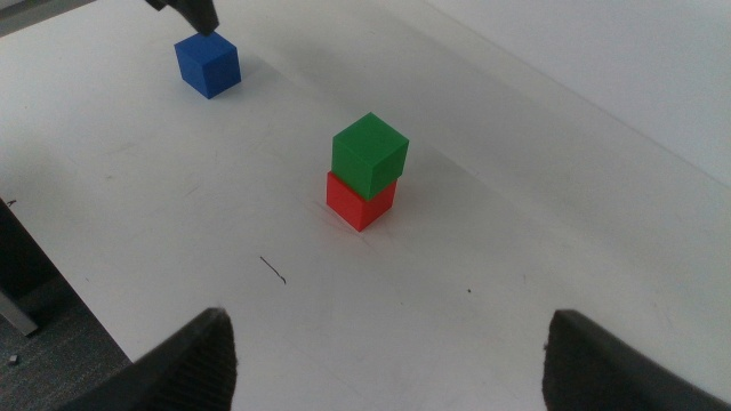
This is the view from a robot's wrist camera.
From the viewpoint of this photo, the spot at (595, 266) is 52.2 centimeters away.
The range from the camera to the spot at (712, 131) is 59.1 centimeters.
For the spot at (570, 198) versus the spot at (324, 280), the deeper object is the spot at (570, 198).
